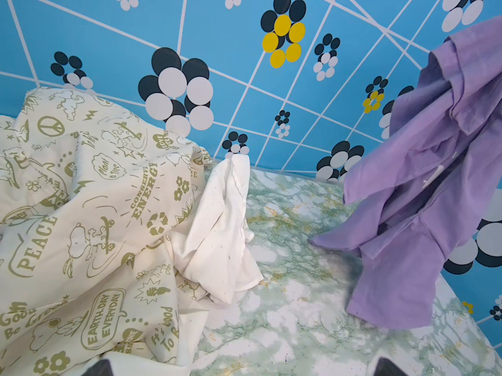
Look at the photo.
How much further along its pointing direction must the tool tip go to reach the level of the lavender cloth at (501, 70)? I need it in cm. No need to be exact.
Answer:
28 cm
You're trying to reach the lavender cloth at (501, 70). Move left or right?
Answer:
right
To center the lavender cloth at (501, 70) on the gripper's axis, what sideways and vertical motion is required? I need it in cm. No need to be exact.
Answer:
30 cm right; 10 cm up
